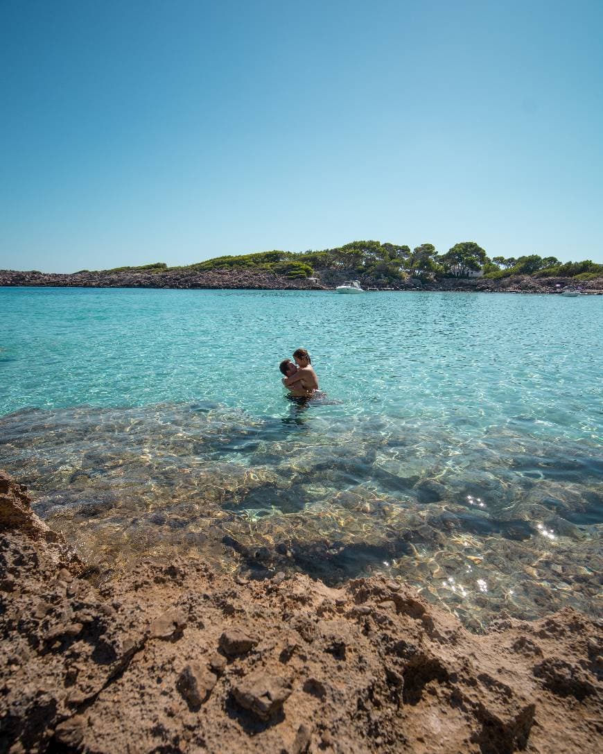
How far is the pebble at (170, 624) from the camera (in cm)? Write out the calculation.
Edge pixels: (150, 637), (186, 614)
True span ≈ 29.2 cm
Span in pixels = √((186 - 150)² + (637 - 614)²) = 43 px
Focal length ≈ 360 px
Depth = focal length × true span / span in pixels = 360 × 29.2 / 43 = 244.5 cm
